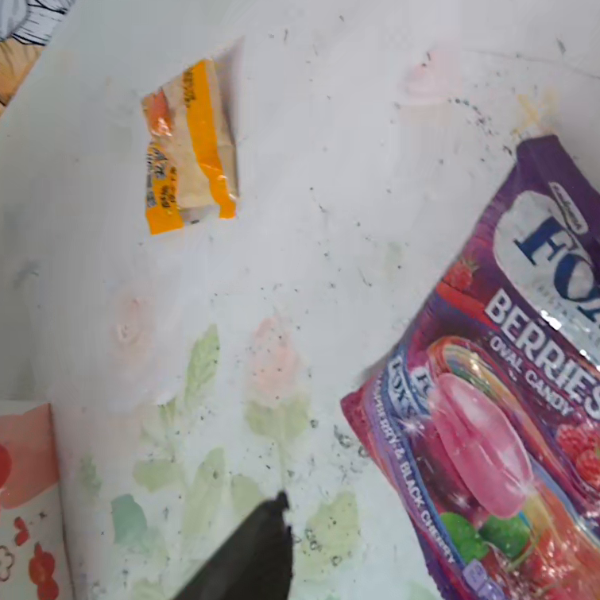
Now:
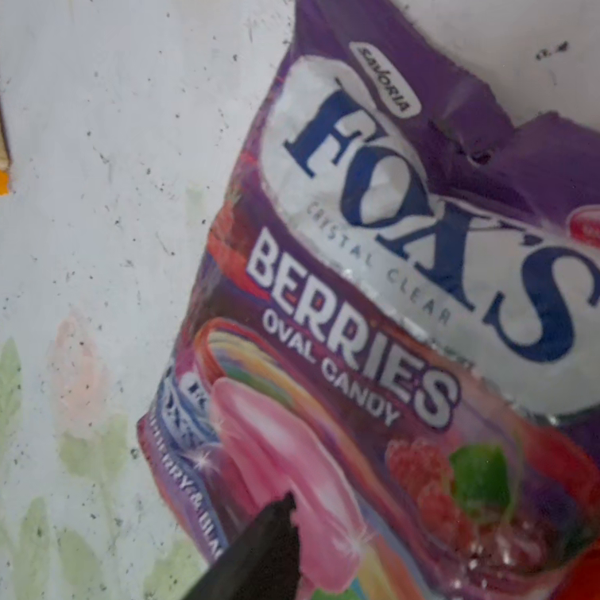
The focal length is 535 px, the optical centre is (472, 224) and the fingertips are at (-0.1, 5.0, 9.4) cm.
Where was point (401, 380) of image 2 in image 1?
[579, 389]
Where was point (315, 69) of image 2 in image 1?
[536, 200]
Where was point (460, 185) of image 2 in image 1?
out of view
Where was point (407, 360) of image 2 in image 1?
[586, 378]
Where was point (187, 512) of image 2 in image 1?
[389, 461]
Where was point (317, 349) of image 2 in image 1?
[525, 364]
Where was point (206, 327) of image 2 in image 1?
[442, 340]
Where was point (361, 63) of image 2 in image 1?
[555, 196]
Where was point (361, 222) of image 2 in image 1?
[568, 297]
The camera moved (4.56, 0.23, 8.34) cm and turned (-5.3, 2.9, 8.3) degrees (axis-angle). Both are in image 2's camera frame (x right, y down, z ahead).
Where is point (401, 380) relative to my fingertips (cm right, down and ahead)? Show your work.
Same point in image 1: (579, 389)
Lens distortion: small
Corrected for the turn = (579, 389) rotated by (5.3, -2.9, -8.3) degrees = (568, 320)
Shift in x = 568 - 401 = 167 px
Pixels from centre = 568 - 472 = 96 px
Depth = (focal length · move right - pixels from centre · move ahead) / shift = (535 · 4.56 - 96 · 8.34) / 167 = (2439.6 - 800.64) / 167 = 1638.96 / 167 = 9.8 cm
Right of the camera ≈ -1.3 cm
Down from the camera ≈ 2.7 cm
Offset = (right, down, depth) - fingertips = (-1.3, 2.7, 9.8) - (-0.1, 5.0, 9.4) = (-1.2, -2.3, 0.4) cm
Between the fingers? no
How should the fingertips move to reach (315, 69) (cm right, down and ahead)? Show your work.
Same point in image 1: (536, 200)
Lens distortion: small
Corrected for the turn = (536, 200) rotated by (5.3, -2.9, -8.3) degrees = (501, 143)
Shift in x = 501 - 315 = 186 px
Pixels from centre = 501 - 472 = 29 px
Depth = (focal length · move right - pixels from centre · move ahead) / shift = (535 · 4.56 - 29 · 8.34) / 186 = (2439.6 - 241.86) / 186 = 2197.74 / 186 = 11.8 cm
Right of the camera ≈ -3.5 cm
Down from the camera ≈ -3.2 cm
Offset = (right, down, depth) - fingertips = (-3.5, -3.2, 11.8) - (-0.1, 5.0, 9.4) = (-3.4, -8.2, 2.4) cm
Between the fingers? no
